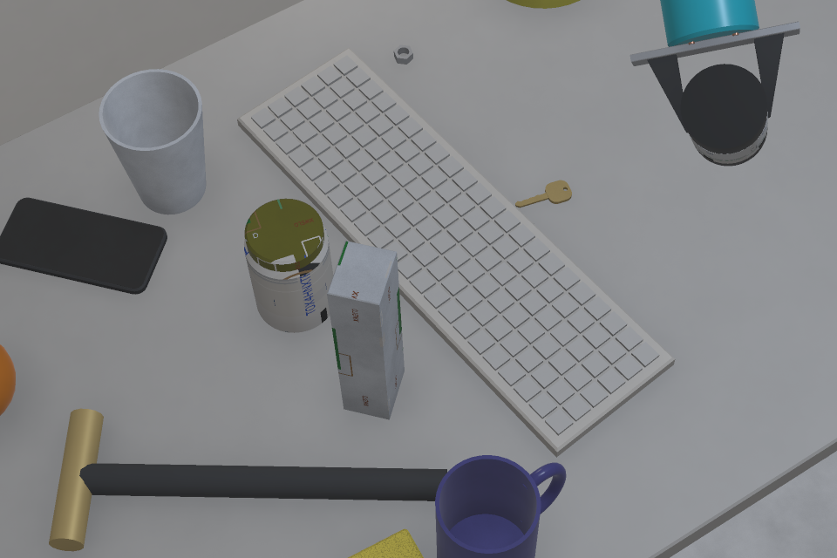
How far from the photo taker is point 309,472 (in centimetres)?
115.9

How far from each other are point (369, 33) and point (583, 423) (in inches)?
18.02

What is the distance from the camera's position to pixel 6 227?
1306 millimetres

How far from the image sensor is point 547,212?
4.303ft

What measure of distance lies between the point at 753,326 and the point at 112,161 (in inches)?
23.07

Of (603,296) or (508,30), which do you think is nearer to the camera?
(603,296)

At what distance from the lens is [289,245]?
1167 mm

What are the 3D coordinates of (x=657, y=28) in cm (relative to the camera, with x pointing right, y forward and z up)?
(22.8, 141.9, 23.9)

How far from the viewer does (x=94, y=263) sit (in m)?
1.28

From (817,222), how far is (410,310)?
365 millimetres

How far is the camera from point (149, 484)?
1.16 m

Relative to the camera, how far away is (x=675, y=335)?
4.081ft

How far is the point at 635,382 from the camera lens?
120.6 centimetres

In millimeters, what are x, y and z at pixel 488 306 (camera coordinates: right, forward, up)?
(59, 1243, -23)

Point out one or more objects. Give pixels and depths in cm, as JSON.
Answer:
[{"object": "mug", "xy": [493, 507], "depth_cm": 114.8}, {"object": "key", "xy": [550, 194], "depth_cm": 131.7}]

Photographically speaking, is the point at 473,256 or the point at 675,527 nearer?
the point at 675,527

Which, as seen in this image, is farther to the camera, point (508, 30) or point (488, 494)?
point (508, 30)

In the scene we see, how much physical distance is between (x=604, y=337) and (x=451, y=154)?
227 millimetres
